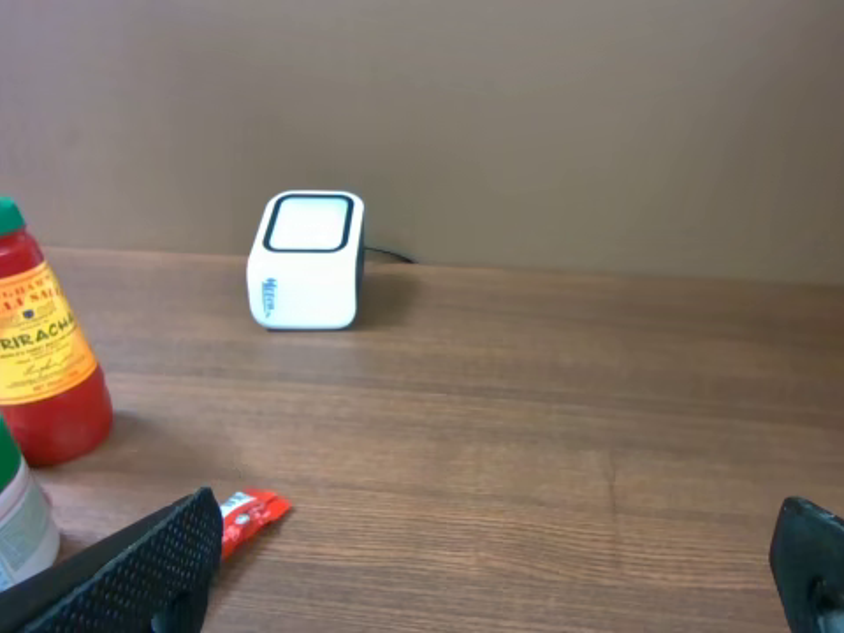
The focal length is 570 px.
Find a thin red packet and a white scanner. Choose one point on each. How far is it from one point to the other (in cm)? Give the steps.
Thin red packet: at (254, 509), depth ≈ 30.5 cm
White scanner: at (305, 257), depth ≈ 47.6 cm
Offset across the image ≈ 15.5 cm
Depth offset = 47.6 - 30.5 = 17.1 cm
Straight-line distance = √(offset across the image² + depth offset²) = √(15.5² + 17.1²) = 23.1 cm
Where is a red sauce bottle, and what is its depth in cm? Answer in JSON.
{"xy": [32, 366], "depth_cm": 30.9}
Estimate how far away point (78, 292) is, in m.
0.535
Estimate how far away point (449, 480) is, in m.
0.343
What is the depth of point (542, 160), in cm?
57.9
